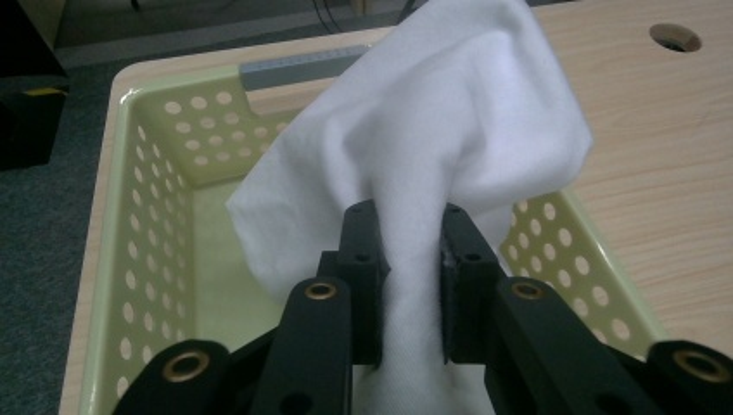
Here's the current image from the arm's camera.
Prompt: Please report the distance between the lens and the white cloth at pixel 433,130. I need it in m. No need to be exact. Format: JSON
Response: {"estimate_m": 0.10}

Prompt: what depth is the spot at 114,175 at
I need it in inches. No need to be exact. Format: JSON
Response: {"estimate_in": 7}

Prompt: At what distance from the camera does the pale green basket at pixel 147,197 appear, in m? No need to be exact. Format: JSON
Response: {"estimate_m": 0.20}

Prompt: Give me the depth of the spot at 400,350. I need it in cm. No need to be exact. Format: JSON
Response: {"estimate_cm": 8}

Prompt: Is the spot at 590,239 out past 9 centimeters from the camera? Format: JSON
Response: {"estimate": true}

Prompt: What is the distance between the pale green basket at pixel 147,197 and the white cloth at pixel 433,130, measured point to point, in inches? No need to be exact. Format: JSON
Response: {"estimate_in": 7}

